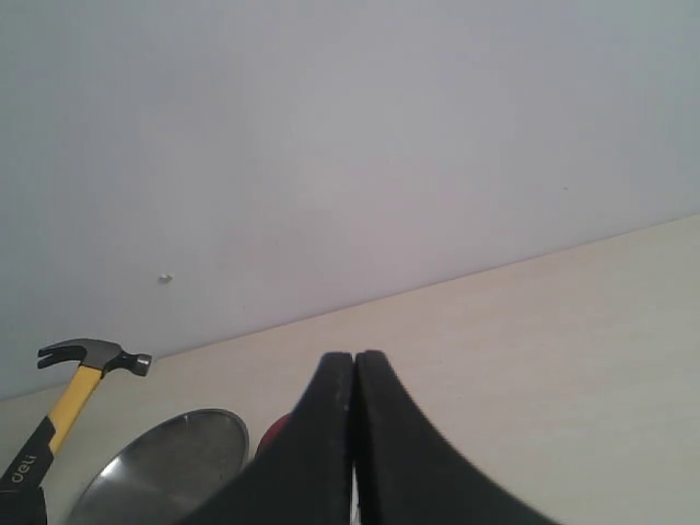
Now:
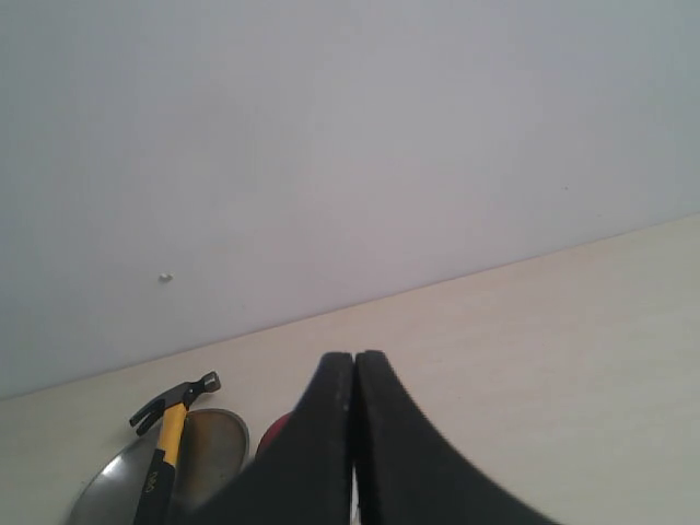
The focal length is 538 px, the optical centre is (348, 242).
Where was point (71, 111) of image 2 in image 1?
[70, 111]
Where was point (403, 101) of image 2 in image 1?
[402, 100]
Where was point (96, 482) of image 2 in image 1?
[96, 483]
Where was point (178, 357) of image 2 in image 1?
[178, 357]
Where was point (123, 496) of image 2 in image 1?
[122, 496]
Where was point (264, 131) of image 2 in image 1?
[263, 131]
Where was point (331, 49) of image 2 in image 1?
[330, 49]
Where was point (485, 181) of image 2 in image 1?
[484, 180]
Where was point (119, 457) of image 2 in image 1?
[119, 457]
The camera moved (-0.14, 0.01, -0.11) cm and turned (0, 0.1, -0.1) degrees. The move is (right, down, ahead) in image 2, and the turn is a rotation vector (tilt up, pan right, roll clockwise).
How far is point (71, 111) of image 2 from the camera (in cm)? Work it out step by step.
Match in image 1: (70, 111)
Lens distortion: small
With the camera's turn undone = (70, 111) rotated by (0, -0.1, 0.1) degrees = (69, 110)
Parallax in x = 69 - 71 = -2 px, too small to triangulate
Estimated depth ≈ 65.8 cm
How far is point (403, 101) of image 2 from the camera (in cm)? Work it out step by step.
Match in image 1: (402, 100)
Lens distortion: small
With the camera's turn undone = (402, 100) rotated by (0, -0.1, 0.1) degrees = (401, 100)
Parallax in x = 401 - 403 = -2 px, too small to triangulate
Estimated depth ≈ 60.5 cm
